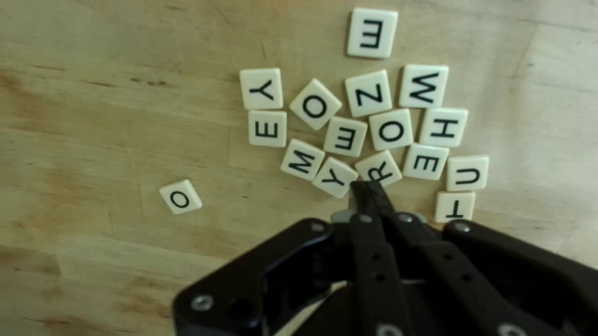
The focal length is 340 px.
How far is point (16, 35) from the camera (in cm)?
16.3
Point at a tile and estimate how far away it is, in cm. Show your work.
Position in the image: (314, 105)
Edge pixels: (301, 119), (329, 91)
Span in pixels = √((329 − 301)² + (119 − 91)²) = 40 px
Physical span ≈ 1.9 cm
Depth = focal length × physical span / span in pixels = 340 × 1.9 / 40 = 16.1 cm
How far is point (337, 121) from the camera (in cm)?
16.5
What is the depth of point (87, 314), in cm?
26.3
